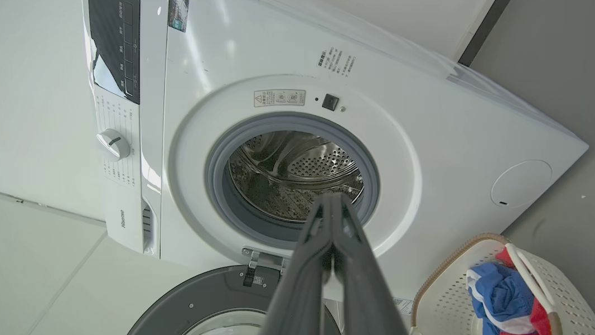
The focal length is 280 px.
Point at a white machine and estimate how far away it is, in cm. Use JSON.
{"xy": [272, 104], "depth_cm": 44.2}
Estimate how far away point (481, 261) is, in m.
0.54
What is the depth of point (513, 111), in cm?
42.8
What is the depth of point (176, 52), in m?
0.38
